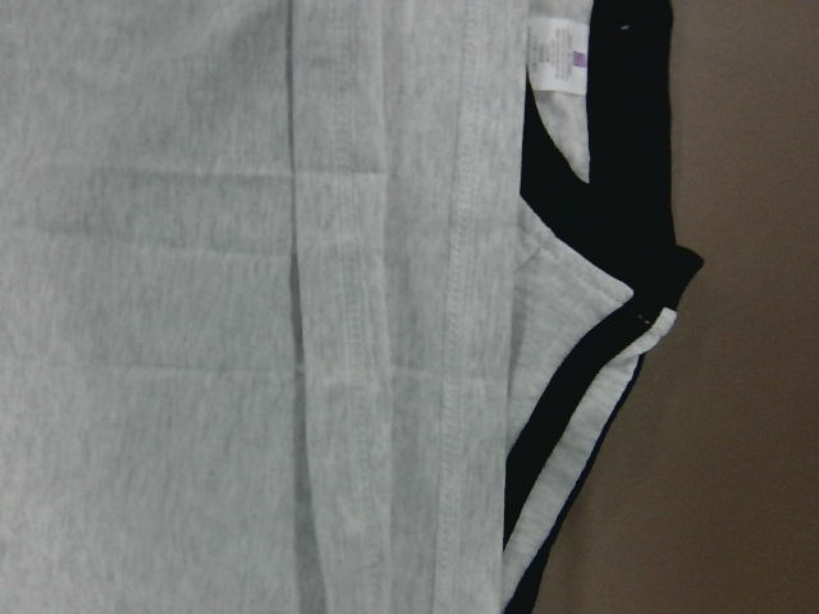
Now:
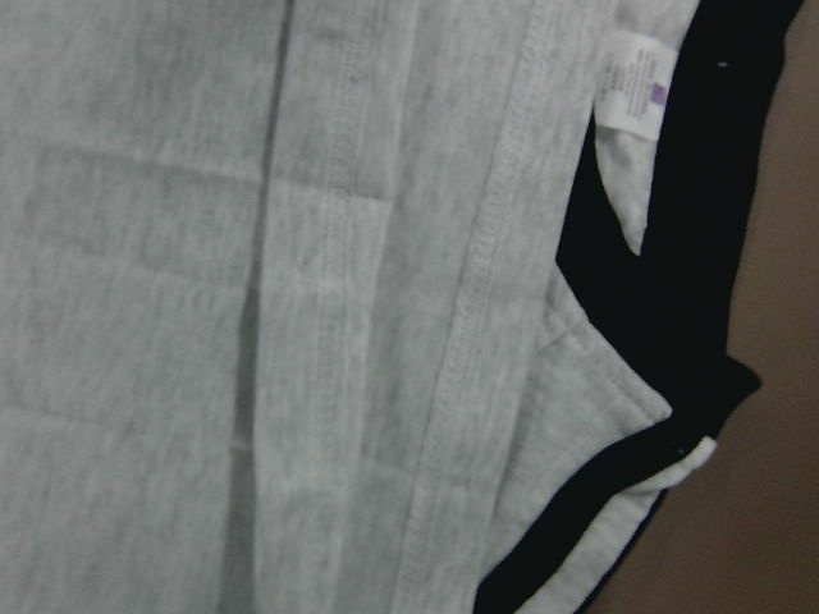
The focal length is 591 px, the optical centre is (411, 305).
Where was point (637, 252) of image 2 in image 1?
[587, 180]
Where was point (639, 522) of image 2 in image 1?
[626, 383]
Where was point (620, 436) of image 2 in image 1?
[597, 320]
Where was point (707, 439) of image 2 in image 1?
[666, 309]
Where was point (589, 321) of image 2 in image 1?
[555, 236]
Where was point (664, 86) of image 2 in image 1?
[583, 52]
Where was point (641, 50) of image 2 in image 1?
[558, 29]
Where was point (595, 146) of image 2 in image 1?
[537, 106]
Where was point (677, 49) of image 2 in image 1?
[587, 23]
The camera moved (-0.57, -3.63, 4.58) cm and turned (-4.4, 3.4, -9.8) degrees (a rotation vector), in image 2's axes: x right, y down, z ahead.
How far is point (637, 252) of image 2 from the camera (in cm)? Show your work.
Same point in image 1: (587, 180)
Lens distortion: small
Corrected for the turn = (587, 180) rotated by (4.4, -3.4, 9.8) degrees = (575, 164)
Disparity in y = 164 − 252 = -88 px
Pixels from centre = 164 − 305 = -141 px
Depth = (focal length × move down − pixels from centre × move ahead) / disparity = (591 × (-3.63) − (-141) × 4.58) / (-88) = (-2145.33 − (-645.78)) / (-88) = -1499.55 / (-88) = 17.0 cm
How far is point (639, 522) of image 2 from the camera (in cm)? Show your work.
Same point in image 1: (626, 383)
Lens distortion: small
Corrected for the turn = (626, 383) rotated by (4.4, -3.4, 9.8) degrees = (573, 368)
Disparity in y = 368 − 522 = -154 px
Pixels from centre = 368 − 305 = 63 px
Depth = (focal length × move down − pixels from centre × move ahead) / disparity = (591 × (-3.63) − 63 × 4.58) / (-154) = (-2145.33 − 288.54) / (-154) = -2433.87 / (-154) = 15.8 cm
